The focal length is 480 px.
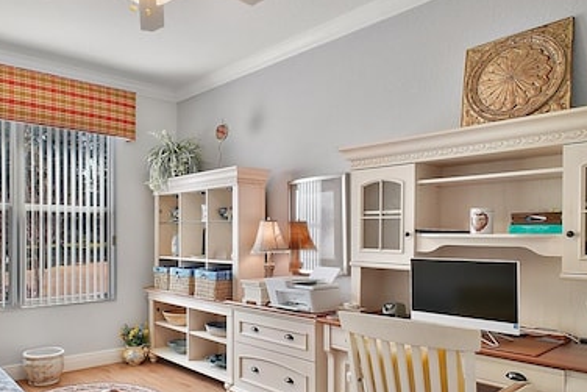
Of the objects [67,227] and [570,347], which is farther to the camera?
[67,227]

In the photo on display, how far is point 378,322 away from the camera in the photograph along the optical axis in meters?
2.00

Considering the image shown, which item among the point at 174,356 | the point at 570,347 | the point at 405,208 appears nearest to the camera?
the point at 570,347

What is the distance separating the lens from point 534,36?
9.01 feet

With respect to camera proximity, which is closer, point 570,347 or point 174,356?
point 570,347

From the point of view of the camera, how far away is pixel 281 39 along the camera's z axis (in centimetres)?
379

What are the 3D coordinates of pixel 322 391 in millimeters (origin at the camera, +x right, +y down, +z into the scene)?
(169, 1226, 3011)

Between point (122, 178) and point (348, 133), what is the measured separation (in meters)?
2.28

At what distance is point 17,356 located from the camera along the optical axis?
3681mm

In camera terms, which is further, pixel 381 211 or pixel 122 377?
pixel 122 377

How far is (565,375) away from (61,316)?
3699 millimetres

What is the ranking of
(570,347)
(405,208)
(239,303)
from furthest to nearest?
(239,303) > (405,208) > (570,347)

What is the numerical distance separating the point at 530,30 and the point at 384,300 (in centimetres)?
171

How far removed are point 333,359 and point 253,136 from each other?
80.4 inches

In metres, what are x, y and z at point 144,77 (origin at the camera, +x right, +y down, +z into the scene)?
(-1.44, -1.14, 4.50)

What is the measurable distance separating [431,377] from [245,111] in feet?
9.57

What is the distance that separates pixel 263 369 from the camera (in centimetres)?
331

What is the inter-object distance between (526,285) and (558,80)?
1033 mm

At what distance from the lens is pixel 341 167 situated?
3534 millimetres

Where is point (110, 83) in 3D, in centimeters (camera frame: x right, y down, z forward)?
(-173, -106, 436)

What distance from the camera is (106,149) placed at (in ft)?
14.5

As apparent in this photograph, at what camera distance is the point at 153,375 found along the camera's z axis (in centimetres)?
400

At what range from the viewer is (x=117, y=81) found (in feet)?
14.5
